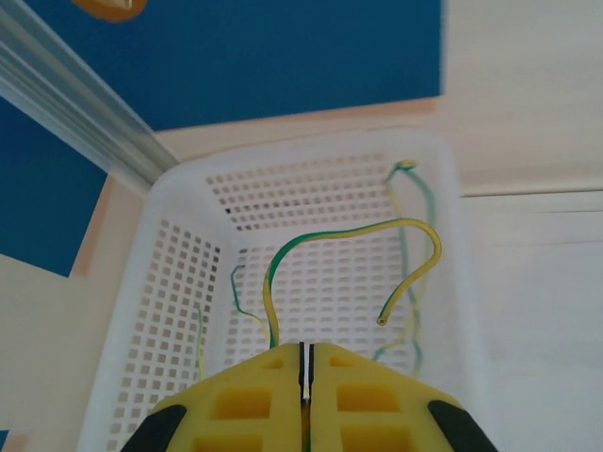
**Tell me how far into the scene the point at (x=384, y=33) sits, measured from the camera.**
21.9 centimetres

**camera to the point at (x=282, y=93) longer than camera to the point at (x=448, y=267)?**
Yes

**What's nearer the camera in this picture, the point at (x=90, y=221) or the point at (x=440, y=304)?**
The point at (x=440, y=304)

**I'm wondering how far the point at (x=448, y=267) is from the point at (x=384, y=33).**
14.9 centimetres

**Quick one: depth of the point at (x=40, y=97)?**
26.0 centimetres

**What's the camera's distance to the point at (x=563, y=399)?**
26.5 centimetres

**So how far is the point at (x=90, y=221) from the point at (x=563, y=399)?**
39.4 centimetres

